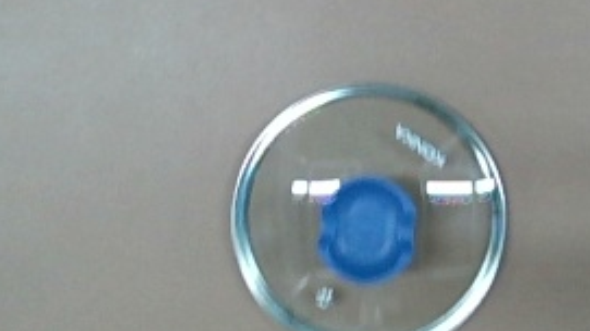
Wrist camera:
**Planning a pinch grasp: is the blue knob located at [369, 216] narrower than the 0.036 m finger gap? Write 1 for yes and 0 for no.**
0

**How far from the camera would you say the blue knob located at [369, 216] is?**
about 18.8 in

